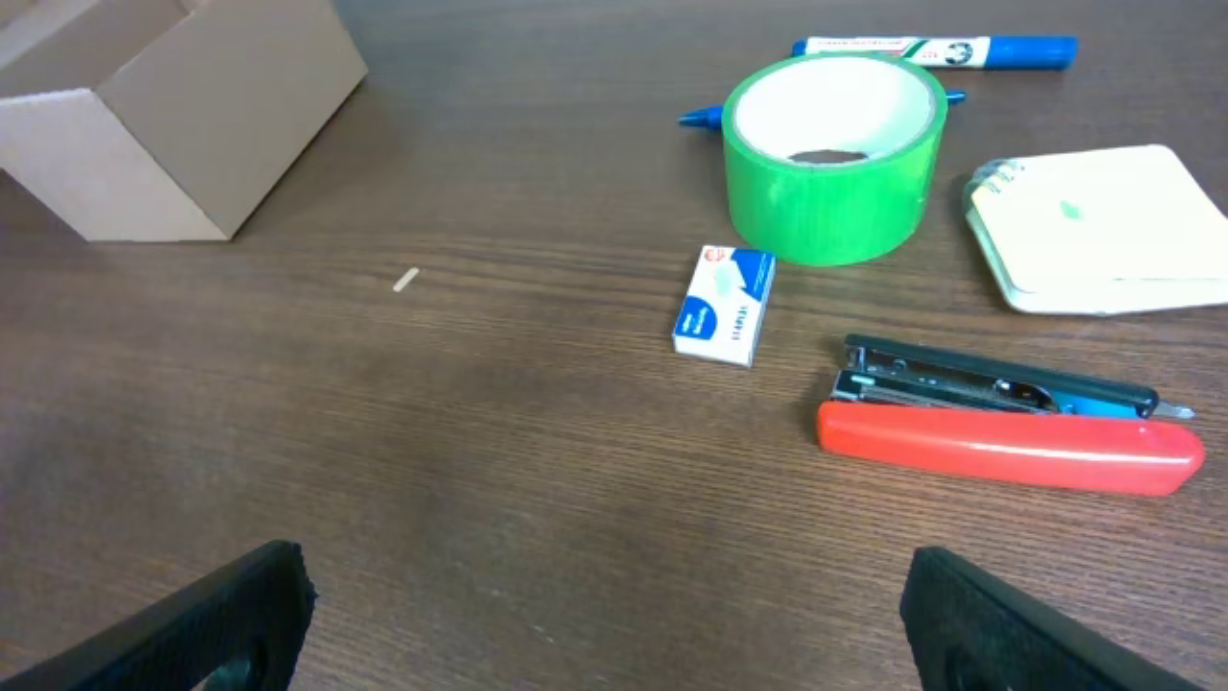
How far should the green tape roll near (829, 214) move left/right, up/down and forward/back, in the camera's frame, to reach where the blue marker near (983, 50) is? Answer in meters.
right 0.108 meters, then up 0.102 meters, then forward 0.073 meters

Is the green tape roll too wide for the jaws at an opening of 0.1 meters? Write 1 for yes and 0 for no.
0

